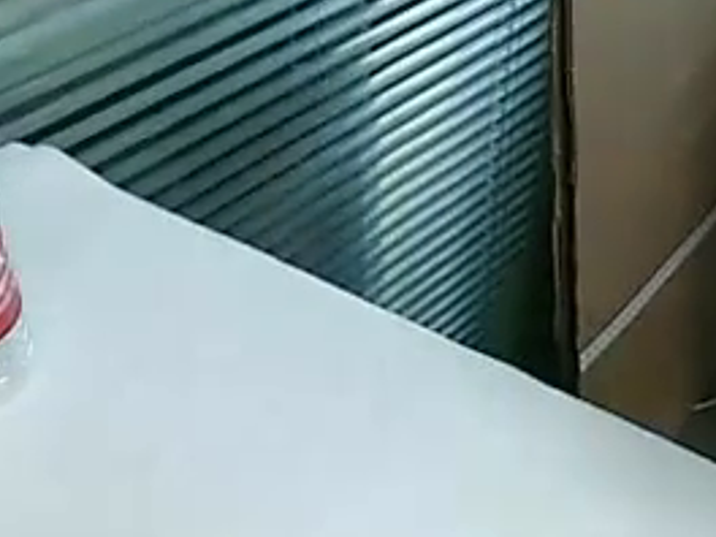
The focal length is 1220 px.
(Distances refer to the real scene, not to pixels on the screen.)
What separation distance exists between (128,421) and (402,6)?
63.5 cm

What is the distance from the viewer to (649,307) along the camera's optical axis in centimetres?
136.8

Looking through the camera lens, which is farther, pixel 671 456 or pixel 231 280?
pixel 231 280

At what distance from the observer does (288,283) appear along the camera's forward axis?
646 mm

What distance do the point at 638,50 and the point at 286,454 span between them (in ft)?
2.452

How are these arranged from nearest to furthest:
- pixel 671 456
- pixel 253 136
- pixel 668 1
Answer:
pixel 671 456 < pixel 253 136 < pixel 668 1

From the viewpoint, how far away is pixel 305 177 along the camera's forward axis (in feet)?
3.538

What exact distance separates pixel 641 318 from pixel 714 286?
0.651ft

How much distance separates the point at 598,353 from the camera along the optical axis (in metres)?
1.293

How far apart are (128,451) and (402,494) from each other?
0.415 feet

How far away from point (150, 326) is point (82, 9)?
1.045ft

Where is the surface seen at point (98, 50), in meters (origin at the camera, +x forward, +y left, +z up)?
(0.868, 0.180, 0.150)

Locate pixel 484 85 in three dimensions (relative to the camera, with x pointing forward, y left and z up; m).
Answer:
(1.240, -0.123, 0.178)

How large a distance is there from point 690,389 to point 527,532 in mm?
1094

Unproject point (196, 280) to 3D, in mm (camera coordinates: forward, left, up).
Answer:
(648, 86, -6)

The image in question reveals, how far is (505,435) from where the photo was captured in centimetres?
55.0

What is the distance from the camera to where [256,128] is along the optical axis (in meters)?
1.013

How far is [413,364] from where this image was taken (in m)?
0.591

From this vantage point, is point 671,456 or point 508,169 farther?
point 508,169

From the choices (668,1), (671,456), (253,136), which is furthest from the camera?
(668,1)

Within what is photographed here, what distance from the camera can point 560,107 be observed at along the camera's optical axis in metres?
1.108

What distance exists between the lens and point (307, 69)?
3.405ft
